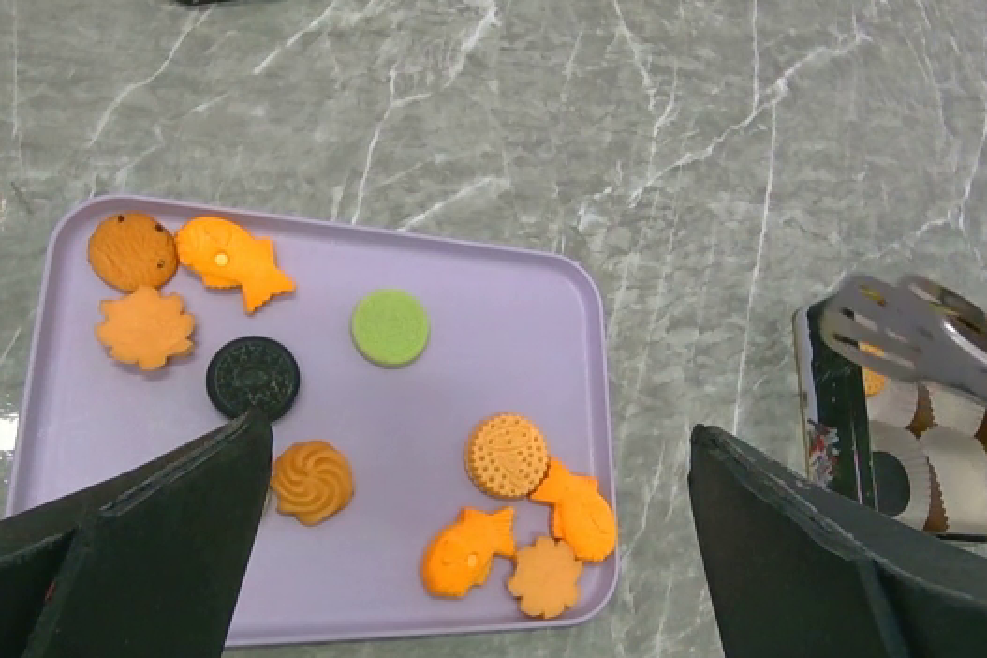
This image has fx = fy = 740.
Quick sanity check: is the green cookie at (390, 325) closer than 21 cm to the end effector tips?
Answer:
no
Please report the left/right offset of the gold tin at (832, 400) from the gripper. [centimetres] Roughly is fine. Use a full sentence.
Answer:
The horizontal offset in the image from the tool tip to the gold tin at (832, 400) is 23 cm to the right.
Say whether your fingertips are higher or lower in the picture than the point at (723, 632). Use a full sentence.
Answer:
The fingertips are higher in the picture.
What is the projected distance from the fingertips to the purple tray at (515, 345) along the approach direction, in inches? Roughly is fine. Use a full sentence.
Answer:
For the fingertips to be even with the purple tray at (515, 345), the arm must advance 8 in.
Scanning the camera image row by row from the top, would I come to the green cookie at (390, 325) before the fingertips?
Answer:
Yes.
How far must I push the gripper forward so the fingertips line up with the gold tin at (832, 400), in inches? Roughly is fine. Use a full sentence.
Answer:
For the fingertips to be even with the gold tin at (832, 400), the arm must advance 8 in.
